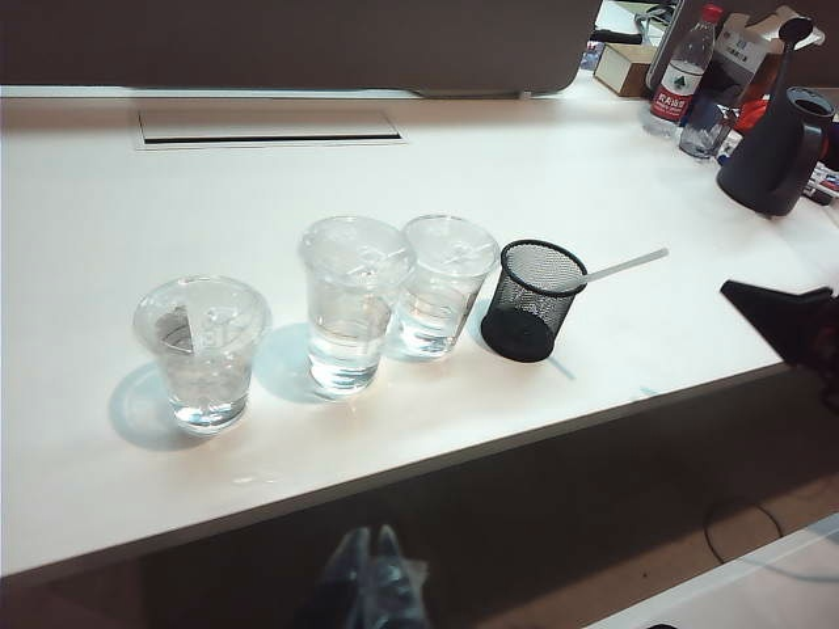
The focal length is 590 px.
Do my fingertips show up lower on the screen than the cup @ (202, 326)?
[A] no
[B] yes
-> [B] yes
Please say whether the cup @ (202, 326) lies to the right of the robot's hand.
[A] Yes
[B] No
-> [B] No
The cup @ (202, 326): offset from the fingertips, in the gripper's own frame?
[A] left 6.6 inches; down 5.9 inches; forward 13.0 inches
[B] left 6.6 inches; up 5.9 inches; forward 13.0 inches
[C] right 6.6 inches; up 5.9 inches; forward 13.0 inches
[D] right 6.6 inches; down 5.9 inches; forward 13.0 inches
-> [A] left 6.6 inches; down 5.9 inches; forward 13.0 inches
